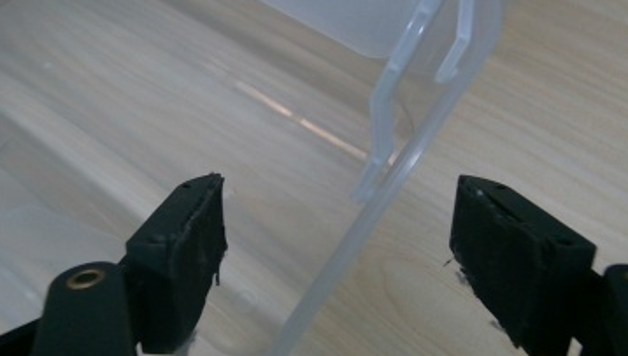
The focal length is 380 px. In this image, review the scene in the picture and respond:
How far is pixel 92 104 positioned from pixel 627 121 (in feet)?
1.103

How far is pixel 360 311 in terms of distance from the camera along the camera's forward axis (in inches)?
7.94

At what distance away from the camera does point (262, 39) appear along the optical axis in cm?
26.1

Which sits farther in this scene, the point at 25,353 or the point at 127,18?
the point at 127,18

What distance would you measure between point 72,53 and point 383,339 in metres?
0.275

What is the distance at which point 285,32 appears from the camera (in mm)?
263

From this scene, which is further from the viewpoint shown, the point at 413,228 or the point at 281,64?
the point at 281,64

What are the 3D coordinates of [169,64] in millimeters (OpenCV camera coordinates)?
(-99, -78, 256)

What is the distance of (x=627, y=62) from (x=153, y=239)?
30.1 centimetres

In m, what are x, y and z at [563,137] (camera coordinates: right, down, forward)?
(0.150, -0.024, 0.231)

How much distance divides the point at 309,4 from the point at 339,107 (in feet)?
0.283

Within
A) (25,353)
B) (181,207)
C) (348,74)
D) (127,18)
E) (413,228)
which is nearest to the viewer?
(25,353)

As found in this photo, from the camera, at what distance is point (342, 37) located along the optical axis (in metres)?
0.260

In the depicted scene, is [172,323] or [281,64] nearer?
[172,323]

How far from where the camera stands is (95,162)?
234mm

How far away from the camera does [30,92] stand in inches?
9.95

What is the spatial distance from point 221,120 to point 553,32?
22.7 centimetres

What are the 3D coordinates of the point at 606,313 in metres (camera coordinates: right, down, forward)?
(0.047, 0.022, 0.063)

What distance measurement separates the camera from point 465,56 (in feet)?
0.827

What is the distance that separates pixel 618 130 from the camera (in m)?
0.231

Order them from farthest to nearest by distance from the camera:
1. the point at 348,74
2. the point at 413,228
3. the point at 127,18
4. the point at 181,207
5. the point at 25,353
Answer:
the point at 127,18, the point at 348,74, the point at 413,228, the point at 181,207, the point at 25,353

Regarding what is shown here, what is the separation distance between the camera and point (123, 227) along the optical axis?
0.220 meters

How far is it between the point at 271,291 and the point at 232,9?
0.197 metres
